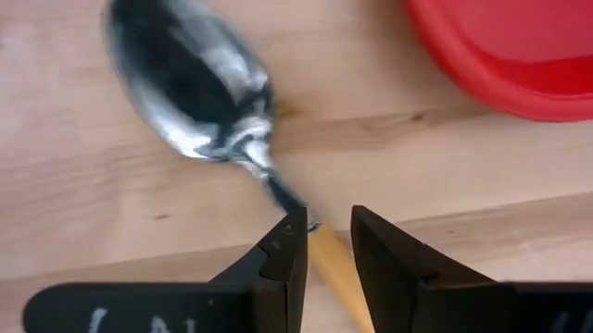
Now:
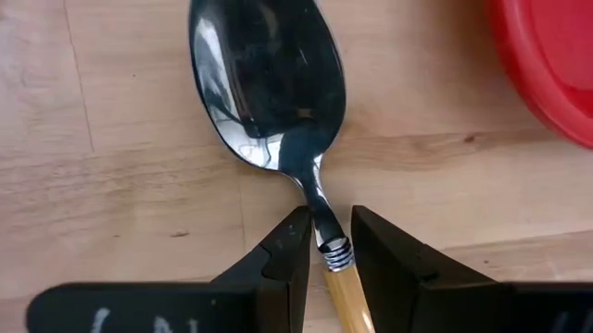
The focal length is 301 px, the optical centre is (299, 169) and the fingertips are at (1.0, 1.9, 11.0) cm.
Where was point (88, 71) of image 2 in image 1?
[70, 81]
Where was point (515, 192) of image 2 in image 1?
[470, 165]
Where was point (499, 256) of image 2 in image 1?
[463, 226]
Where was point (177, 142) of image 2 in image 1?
[150, 138]
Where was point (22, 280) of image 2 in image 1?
[34, 261]
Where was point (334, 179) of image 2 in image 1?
[290, 161]
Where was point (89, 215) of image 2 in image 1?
[83, 203]
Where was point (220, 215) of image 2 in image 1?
[194, 199]
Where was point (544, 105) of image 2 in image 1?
[475, 87]
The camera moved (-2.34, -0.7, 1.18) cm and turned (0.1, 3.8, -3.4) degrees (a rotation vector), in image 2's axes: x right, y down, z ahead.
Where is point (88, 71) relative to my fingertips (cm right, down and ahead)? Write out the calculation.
Match in image 1: (70, 81)
Lens distortion: small
Without the rotation = (70, 81) rotated by (-0.1, -3.8, 3.4) degrees = (43, 62)
Parallax in x = 43 − 88 = -45 px
Pixels from centre = 43 − 299 = -256 px
Depth = (focal length × move right − pixels from centre × move ahead) ÷ parallax = (301 × (-2.34) − (-256) × 1.18) ÷ (-45) = (-704.34 − (-302.08)) ÷ (-45) = -402.26 ÷ (-45) = 8.9 cm
Right of the camera = (x − centre x) × depth ÷ focal length = (88 − 299) × 8.9 ÷ 301 = -6.2 cm
Down from the camera = (y − centre y) × depth ÷ focal length = (71 − 169) × 8.9 ÷ 301 = -2.9 cm
From the fingertips = (right, down, depth) − fingertips = (-6.2, -2.9, 8.9) − (1.0, 1.9, 11.0) = (-7.2, -4.8, -2.1) cm
Between the fingers? no
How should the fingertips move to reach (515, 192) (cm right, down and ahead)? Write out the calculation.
Match in image 1: (470, 165)
Lens distortion: small
Without the rotation = (470, 165) rotated by (-0.1, -3.8, 3.4) degrees = (444, 175)
Parallax in x = 444 − 515 = -71 px
Pixels from centre = 444 − 299 = 145 px
Depth = (focal length × move right − pixels from centre × move ahead) ÷ parallax = (301 × (-2.34) − 145 × 1.18) ÷ (-71) = (-704.34 − 171.1) ÷ (-71) = -875.44 ÷ (-71) = 12.3 cm
Right of the camera ≈ 9.0 cm
Down from the camera ≈ 1.0 cm
From the fingertips = (right, down, depth) − fingertips = (9.0, 1.0, 12.3) − (1.0, 1.9, 11.0) = (8.0, -0.9, 1.3) cm
Between the fingers? no
